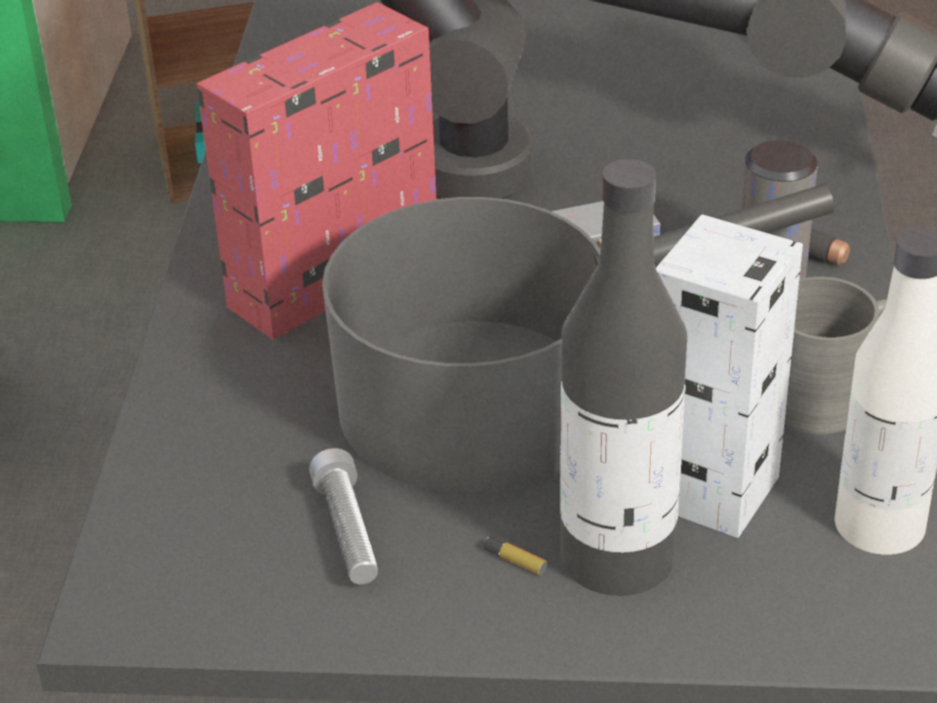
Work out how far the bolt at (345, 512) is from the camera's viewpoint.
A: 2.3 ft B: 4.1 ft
B
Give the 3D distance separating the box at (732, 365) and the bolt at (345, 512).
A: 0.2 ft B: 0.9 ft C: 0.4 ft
B
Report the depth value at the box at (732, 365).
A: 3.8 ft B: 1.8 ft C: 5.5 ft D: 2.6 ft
A
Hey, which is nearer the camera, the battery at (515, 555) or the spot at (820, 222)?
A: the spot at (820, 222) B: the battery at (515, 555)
B
